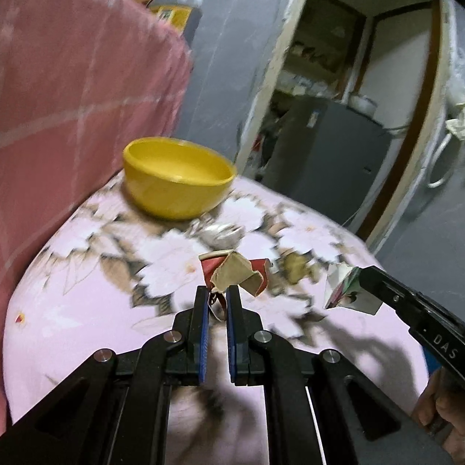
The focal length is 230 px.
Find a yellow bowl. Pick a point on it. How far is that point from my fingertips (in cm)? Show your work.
Where the fingertips would meet: at (213, 294), depth ~ 13.1 cm
Yellow bowl: at (175, 179), depth ~ 20.5 cm
Forward = object depth - fingertip depth = 20.5 - 13.1 = 7.4 cm
Right of the fingertips ~ -3.6 cm
Down from the fingertips ~ -8.7 cm
Total distance = sqrt(forward**2 + right**2 + down**2) = sqrt(7.4**2 + (-3.6)**2 + (-8.7)**2) = 12.0 cm
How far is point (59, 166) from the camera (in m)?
0.157
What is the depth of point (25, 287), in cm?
12.3
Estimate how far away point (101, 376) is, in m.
0.055
